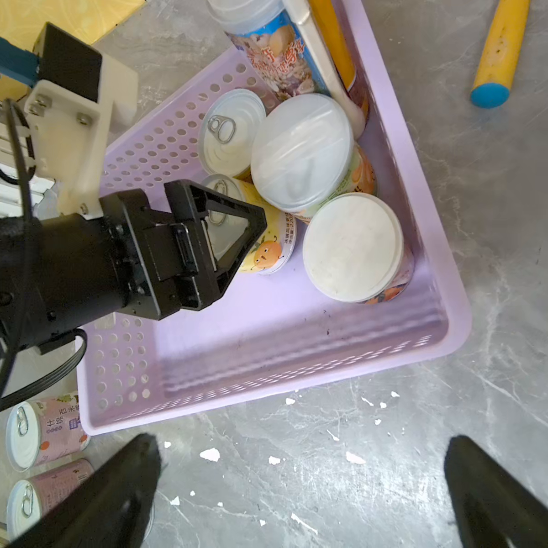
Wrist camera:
How far do I need to slide sideways to line up with the white-lidded orange can at (302, 150)? right 0.004 m
How far must the jaws travel forward to reach the level of the white-lidded orange can at (302, 150)? roughly 0.160 m
How should the TCP move, along its own three axes, to reach the silver-topped can at (230, 131)? left 0.060 m / up 0.072 m / forward 0.238 m
my fingertips and the yellow can at (269, 252): how far apart? roughly 0.185 m
